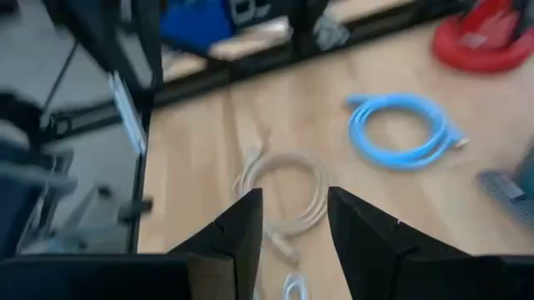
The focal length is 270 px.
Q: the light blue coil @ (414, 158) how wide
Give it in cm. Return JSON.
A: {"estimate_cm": 15}
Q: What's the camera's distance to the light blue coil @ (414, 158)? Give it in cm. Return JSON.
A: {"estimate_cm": 37}
